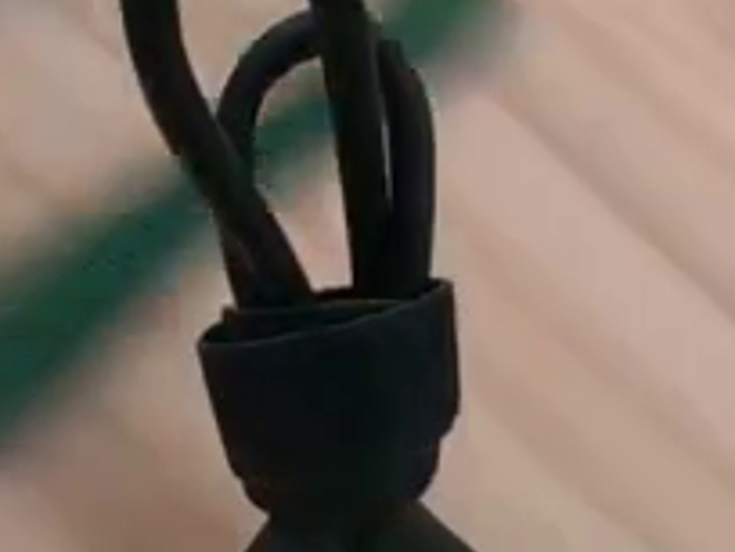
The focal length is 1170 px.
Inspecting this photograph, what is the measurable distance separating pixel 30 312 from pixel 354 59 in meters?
0.172

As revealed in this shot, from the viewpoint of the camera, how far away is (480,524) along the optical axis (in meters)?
0.268

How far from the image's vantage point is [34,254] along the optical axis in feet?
0.854

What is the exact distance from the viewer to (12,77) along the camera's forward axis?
270 millimetres

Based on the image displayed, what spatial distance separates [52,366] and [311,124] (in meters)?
0.083

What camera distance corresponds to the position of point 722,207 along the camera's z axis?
0.977ft

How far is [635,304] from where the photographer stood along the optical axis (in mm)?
288

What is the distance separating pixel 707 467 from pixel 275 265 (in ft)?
0.672

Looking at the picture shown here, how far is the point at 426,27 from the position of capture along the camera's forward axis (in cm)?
28.9

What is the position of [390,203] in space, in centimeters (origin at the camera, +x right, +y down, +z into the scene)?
(0.2, -0.6, 10.4)

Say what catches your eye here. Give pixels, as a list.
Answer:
- bundled black cable [293, 92]

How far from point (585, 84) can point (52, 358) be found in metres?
0.146

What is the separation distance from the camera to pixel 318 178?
0.275 metres

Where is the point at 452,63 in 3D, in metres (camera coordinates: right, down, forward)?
(0.019, -0.051, 0.292)

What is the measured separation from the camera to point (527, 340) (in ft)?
0.920
